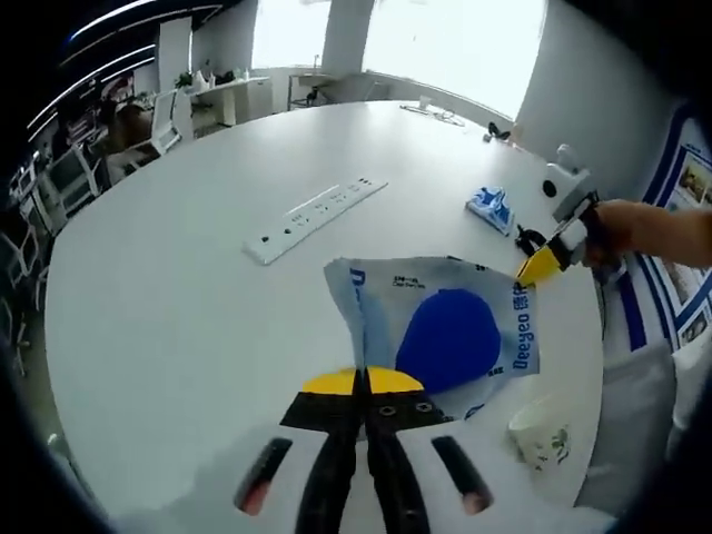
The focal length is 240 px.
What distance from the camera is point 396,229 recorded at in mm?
354

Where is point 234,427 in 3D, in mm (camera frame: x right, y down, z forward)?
(-115, 145, 147)

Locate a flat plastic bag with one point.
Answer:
(445, 323)

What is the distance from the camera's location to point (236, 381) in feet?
0.581

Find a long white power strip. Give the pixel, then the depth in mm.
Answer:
(315, 219), 340 mm

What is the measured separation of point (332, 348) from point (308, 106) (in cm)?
305.0

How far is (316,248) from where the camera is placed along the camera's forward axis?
0.993ft

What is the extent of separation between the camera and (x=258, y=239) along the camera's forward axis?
29.7 cm

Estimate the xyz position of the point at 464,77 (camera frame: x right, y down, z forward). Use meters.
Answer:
(1.006, -1.851, 1.586)

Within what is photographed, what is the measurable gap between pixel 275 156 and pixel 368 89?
1039 mm

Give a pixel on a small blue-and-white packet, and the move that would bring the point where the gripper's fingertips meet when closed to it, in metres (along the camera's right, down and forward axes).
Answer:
[491,208], offset (0.255, -0.160, 0.276)

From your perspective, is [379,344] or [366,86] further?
[366,86]

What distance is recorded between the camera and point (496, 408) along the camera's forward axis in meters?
0.190

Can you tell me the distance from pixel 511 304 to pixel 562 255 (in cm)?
7.6

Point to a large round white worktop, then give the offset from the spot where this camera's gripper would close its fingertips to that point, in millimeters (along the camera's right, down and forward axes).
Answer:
[167,334], offset (-215, 27, 60)

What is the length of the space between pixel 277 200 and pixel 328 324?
0.233 m

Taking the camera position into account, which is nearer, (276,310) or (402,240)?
(276,310)

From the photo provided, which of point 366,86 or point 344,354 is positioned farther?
point 366,86

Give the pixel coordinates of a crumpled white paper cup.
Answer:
(541, 428)

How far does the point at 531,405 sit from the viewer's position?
191mm

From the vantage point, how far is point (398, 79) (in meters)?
1.930

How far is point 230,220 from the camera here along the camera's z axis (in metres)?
0.313
